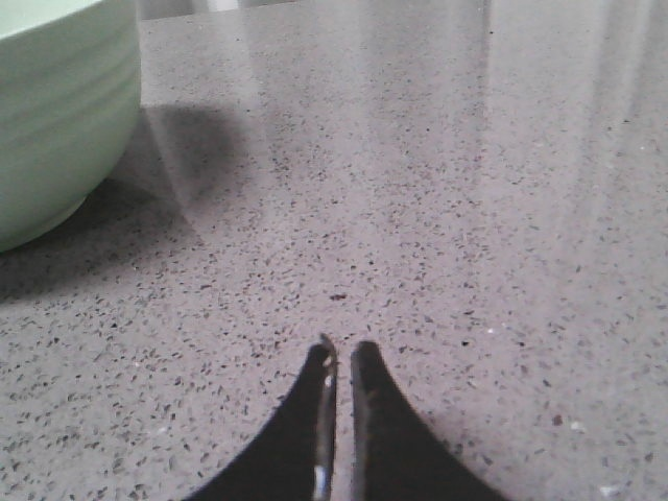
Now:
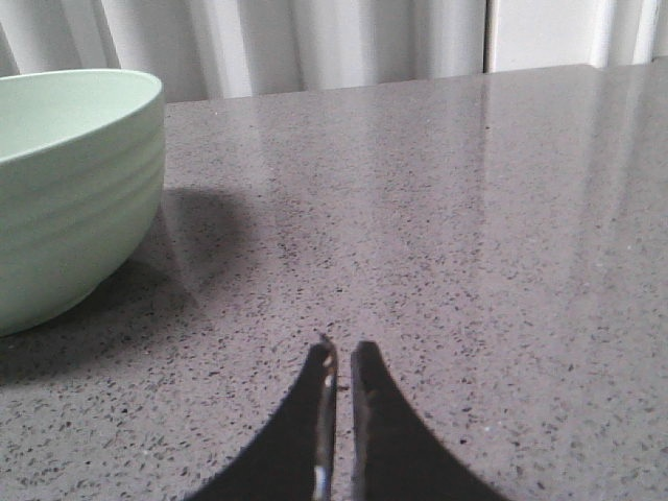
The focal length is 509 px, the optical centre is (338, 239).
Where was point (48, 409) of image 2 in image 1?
[35, 326]
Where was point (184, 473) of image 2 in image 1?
[177, 383]
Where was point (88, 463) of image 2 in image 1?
[78, 377]
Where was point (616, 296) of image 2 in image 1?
[627, 198]
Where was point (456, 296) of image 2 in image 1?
[458, 204]
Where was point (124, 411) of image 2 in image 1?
[114, 326]
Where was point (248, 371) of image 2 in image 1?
[241, 283]
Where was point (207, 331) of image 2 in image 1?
[197, 246]
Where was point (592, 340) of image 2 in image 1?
[601, 241]
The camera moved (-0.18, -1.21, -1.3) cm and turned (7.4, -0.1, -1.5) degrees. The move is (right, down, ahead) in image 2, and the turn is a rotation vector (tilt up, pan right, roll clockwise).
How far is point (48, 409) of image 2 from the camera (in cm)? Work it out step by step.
Same point in image 1: (35, 326)
Lens distortion: small
Without the rotation = (35, 326) rotated by (-7.4, 0.1, 1.5) degrees = (24, 387)
Disparity in x = 24 - 48 = -24 px
Pixels from centre = 24 - 338 = -314 px
Depth = (focal length * move right - pixels from centre * move ahead) / disparity = (509 * (-0.18) - (-314) * (-1.3)) / (-24) = (-91.62 - 408.2) / (-24) = -499.82 / (-24) = 20.8 cm
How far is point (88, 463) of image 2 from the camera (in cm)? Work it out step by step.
Same point in image 1: (78, 377)
Lens distortion: small
Without the rotation = (78, 377) rotated by (-7.4, 0.1, 1.5) degrees = (63, 443)
Disparity in x = 63 - 88 = -25 px
Pixels from centre = 63 - 338 = -275 px
Depth = (focal length * move right - pixels from centre * move ahead) / disparity = (509 * (-0.18) - (-275) * (-1.3)) / (-25) = (-91.62 - 357.5) / (-25) = -449.12 / (-25) = 18.0 cm
